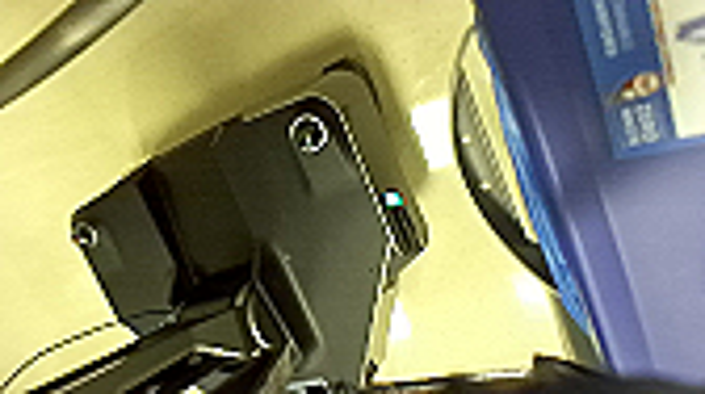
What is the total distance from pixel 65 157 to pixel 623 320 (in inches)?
51.76

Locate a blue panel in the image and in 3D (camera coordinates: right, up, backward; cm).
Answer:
(618,178), at (9.9, 0.7, -14.0)

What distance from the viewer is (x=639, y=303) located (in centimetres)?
15.1

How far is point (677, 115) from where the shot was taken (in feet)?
0.395

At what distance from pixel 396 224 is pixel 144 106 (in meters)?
0.726

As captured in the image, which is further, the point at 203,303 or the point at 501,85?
the point at 203,303

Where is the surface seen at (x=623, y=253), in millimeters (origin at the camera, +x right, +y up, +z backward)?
(105, -22, -146)

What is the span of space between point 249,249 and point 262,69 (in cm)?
39.3

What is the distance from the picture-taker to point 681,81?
11.4 cm

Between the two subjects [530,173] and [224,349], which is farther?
[224,349]

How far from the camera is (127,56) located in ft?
2.909

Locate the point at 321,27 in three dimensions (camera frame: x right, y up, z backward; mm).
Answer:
(-60, 335, -746)

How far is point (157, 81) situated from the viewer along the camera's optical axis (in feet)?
2.923

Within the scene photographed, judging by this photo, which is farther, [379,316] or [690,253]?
[379,316]

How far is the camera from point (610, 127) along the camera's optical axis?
13.6cm

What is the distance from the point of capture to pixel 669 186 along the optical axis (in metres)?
0.132

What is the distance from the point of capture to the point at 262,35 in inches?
30.87

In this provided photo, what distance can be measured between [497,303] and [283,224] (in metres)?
0.564
